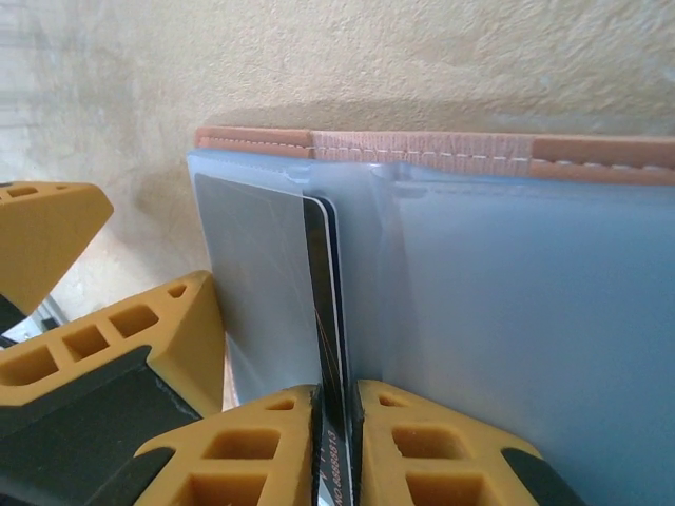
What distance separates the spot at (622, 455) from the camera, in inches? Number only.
2.4
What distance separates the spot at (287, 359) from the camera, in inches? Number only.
4.4
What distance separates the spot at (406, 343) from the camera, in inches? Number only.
3.3
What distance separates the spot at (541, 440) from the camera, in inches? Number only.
2.7
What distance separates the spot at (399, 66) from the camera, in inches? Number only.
3.0
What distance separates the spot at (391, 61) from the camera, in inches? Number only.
3.1
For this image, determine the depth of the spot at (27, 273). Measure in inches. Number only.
7.0
